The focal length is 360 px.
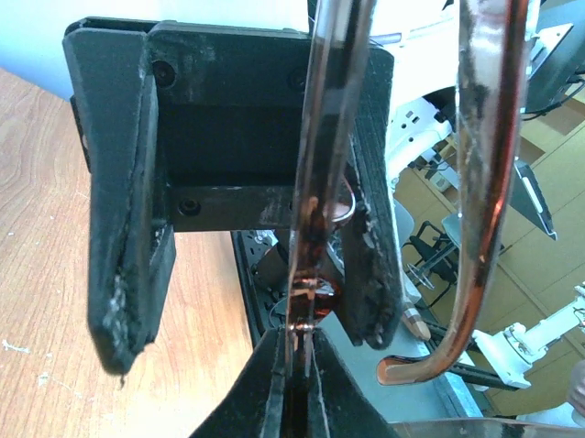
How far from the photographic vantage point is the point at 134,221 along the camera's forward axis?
0.219 feet

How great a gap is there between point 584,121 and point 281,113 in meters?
3.603

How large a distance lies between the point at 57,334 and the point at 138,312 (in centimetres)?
30.3

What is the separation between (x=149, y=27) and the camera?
9.6 cm

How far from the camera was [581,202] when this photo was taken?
8.606ft

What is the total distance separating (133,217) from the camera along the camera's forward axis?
67 mm

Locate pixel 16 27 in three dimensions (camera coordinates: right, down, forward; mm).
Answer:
(-411, -285, 526)

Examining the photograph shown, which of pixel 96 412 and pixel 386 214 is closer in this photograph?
pixel 386 214

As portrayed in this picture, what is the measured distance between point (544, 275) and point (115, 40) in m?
3.226

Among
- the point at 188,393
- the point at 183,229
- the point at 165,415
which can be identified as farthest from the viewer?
the point at 188,393

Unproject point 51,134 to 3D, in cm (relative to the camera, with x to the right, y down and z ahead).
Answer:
(-32.7, -11.5, 48.0)

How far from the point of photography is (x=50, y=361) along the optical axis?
11.25 inches

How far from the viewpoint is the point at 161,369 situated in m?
0.346

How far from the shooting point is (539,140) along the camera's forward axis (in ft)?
9.832

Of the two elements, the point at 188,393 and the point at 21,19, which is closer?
the point at 188,393

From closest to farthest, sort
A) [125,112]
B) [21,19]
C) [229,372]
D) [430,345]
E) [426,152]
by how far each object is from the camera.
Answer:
[125,112]
[229,372]
[426,152]
[21,19]
[430,345]

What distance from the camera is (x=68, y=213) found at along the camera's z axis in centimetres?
40.3

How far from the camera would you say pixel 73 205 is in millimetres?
417

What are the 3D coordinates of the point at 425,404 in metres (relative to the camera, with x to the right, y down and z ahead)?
(0.234, 0.326, 0.626)

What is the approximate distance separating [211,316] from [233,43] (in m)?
0.393

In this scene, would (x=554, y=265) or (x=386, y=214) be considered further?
(x=554, y=265)

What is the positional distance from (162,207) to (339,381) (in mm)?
72
